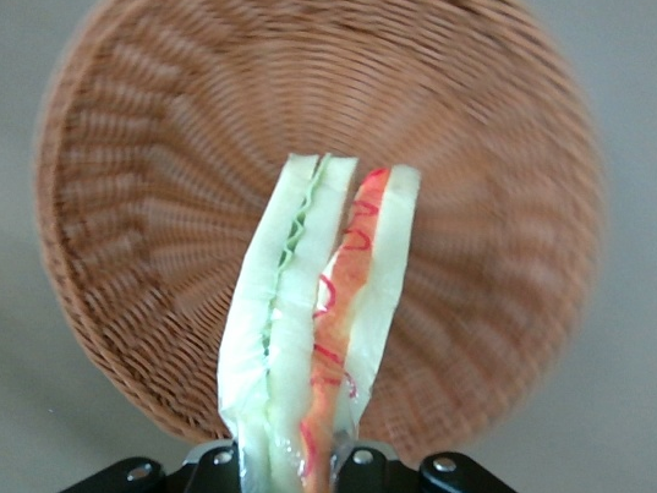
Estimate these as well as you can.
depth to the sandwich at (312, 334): 5.0 inches
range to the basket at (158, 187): 11.6 inches
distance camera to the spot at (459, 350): 10.9 inches
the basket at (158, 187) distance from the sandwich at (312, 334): 8.0 inches
